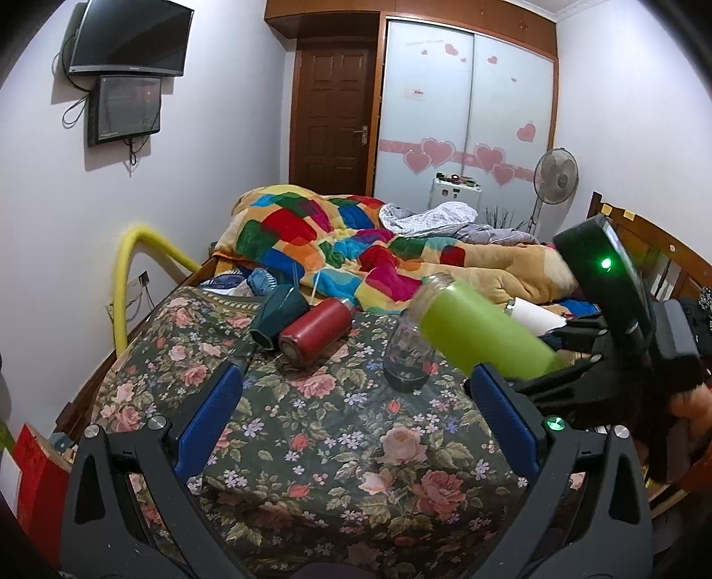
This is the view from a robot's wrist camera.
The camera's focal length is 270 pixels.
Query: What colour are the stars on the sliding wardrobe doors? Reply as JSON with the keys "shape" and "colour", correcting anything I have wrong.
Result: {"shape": "hearts, not stars", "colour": "pink"}
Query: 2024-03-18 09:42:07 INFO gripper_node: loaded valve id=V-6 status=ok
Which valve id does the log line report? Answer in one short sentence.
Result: The log line reports valve id V-6.
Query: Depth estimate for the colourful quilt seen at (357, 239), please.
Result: 951 millimetres
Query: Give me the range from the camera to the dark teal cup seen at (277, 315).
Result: 378 millimetres
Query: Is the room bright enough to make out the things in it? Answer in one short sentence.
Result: Yes, the room is well lit and most things are easy to see.
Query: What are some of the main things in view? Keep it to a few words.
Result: Gripper, cups, bedding, fan, wall screen, wardrobe, door
